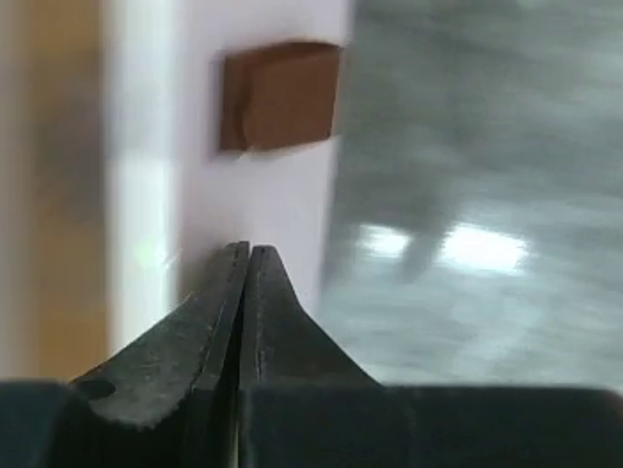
camera range to the point at x=430, y=272 (centimeters) = 27.4
which farther the point at x=425, y=185 or the point at x=545, y=25 = point at x=425, y=185
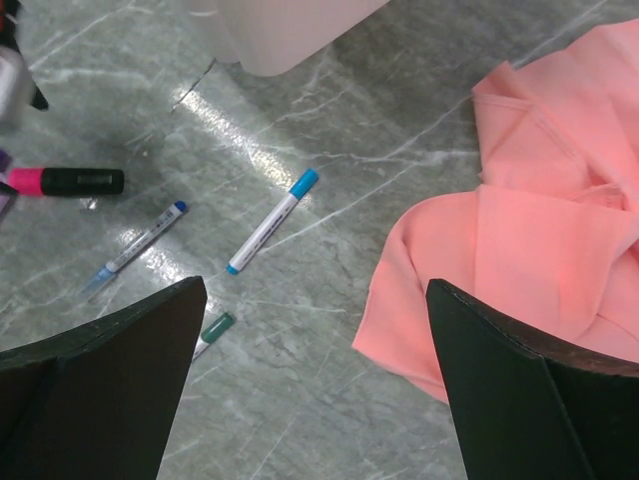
camera range to the point at x=566, y=448 (centimeters) = 6.4
which farther the point at x=524, y=417 or the point at x=591, y=41 = point at x=591, y=41
